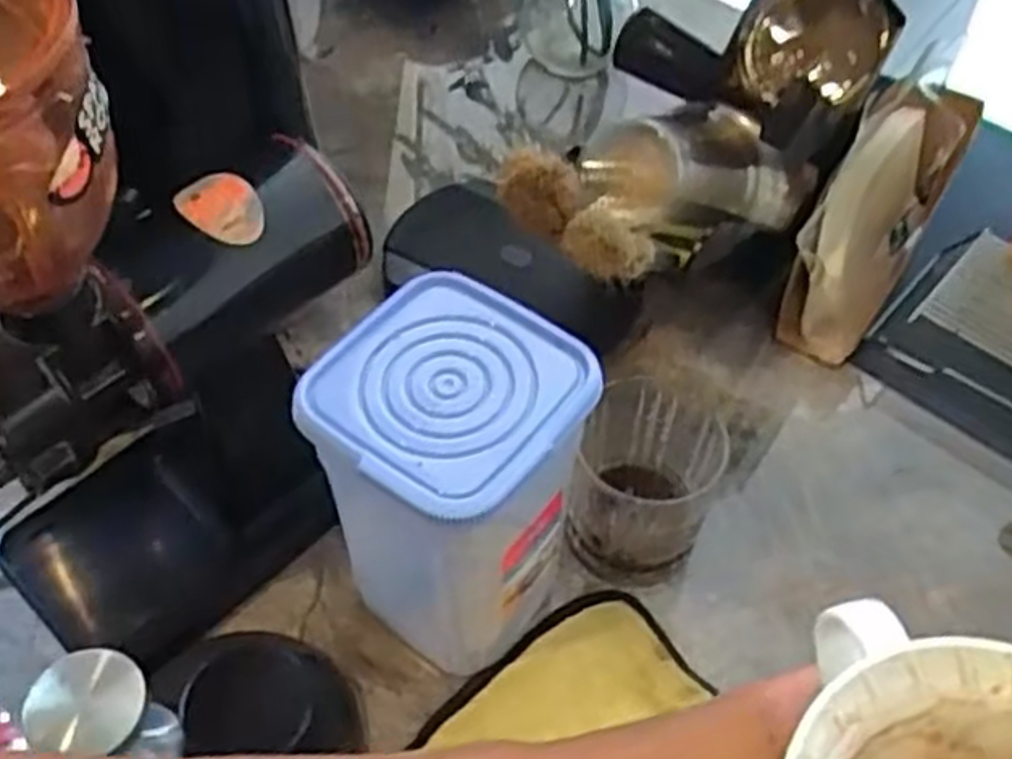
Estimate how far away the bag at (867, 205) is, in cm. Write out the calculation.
Endpoints: (939, 88), (800, 353)
Actual span ~ 19.2 cm
Span in pixels = sqrt((939 - 800)**2 + (353 - 88)**2) = 299 px
Focal length ~ 1040 px
Depth = focal length * actual span / span in pixels = 1040 * 19.2 / 299 = 66.8 cm
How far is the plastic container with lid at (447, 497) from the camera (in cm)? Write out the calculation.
Endpoints: (455, 271), (455, 675)
Actual span ~ 19.6 cm
Span in pixels = 675 - 271 = 404 px
Depth = focal length * actual span / span in pixels = 1040 * 19.6 / 404 = 50.5 cm
